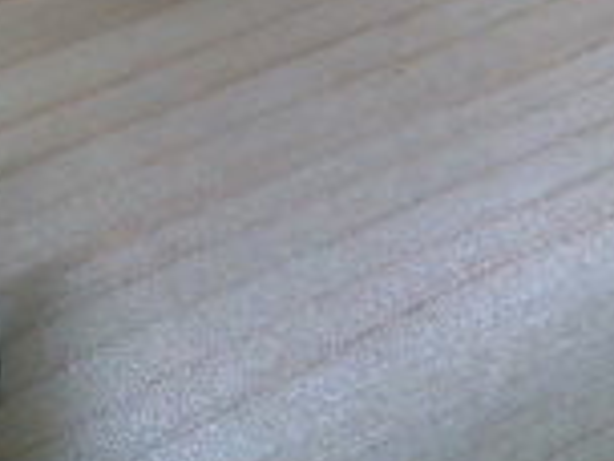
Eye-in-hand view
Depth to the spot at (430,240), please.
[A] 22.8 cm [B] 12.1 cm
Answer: B
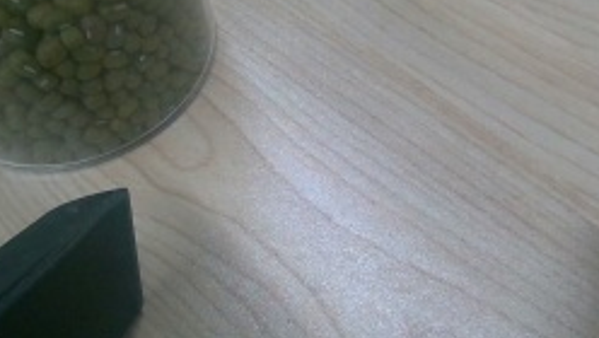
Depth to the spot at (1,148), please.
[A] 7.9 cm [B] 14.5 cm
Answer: B
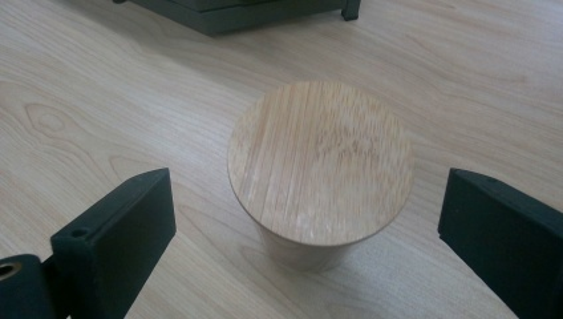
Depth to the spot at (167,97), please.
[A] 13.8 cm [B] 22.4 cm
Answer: B
